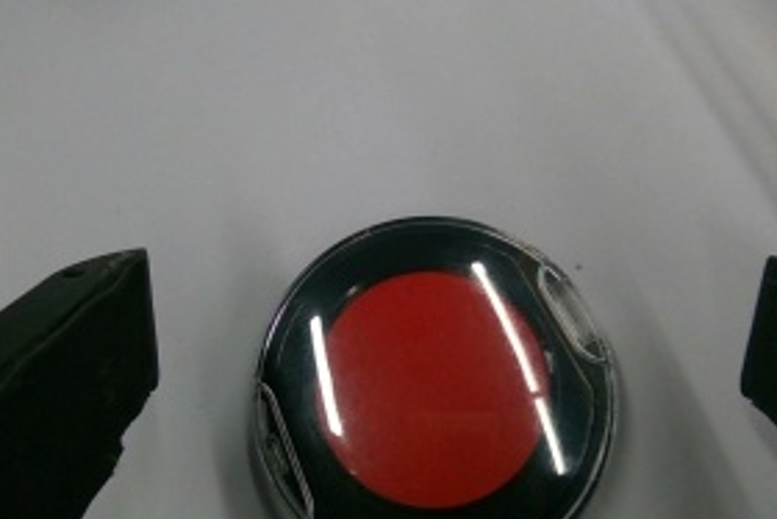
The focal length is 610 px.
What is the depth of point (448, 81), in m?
0.14
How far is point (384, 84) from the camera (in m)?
0.14
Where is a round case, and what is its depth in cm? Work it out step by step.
Pixel: (434, 401)
Opposite edges: (257, 383), (615, 390)
Apparent size = sqrt((615 - 257)**2 + (390 - 383)**2) = 358 px
Physical size ~ 6.0 cm
Distance = focal length * physical size / apparent size = 610 * 6.0 / 358 = 10.2 cm
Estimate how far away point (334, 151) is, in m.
0.13
